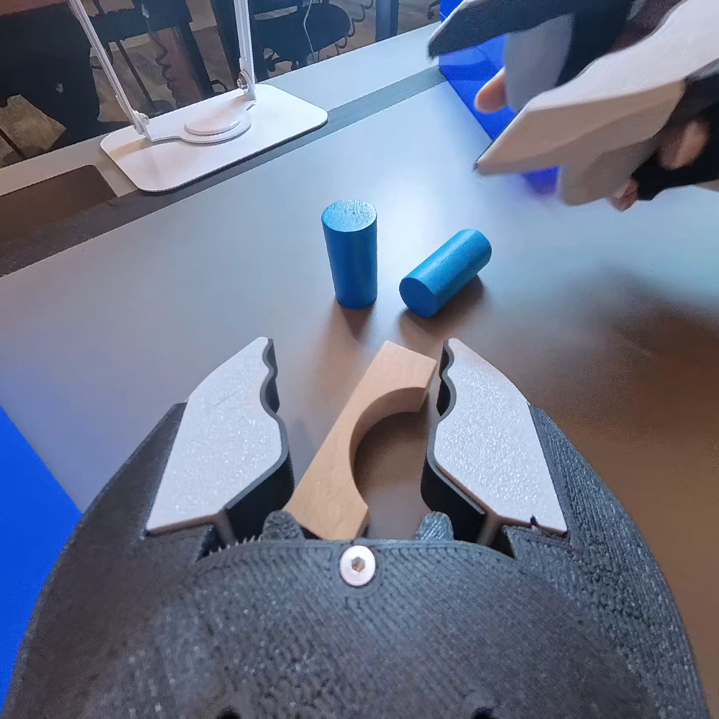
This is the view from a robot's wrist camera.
Which object has the greater depth, the counter at (x=155, y=330) or the wooden arch block at (x=336, y=457)?

The counter.

Which sits closer to the camera, pixel (x=273, y=290) or pixel (x=488, y=56), in this frame?

Pixel (x=273, y=290).

I need to know if pixel (x=182, y=36) is closer than 3 m to the camera. Write 1 for yes and 0 for no.

1

How far away from the viewer does pixel (x=636, y=267) sit?

0.213 m.

For this photo, is pixel (x=565, y=272) or pixel (x=157, y=150) closer to the camera?

Pixel (x=565, y=272).

The counter at (x=155, y=330) is how far from the wooden arch block at (x=336, y=457)?

0.161 m.

Estimate the distance between the camera and pixel (x=62, y=639).

0.045 m.

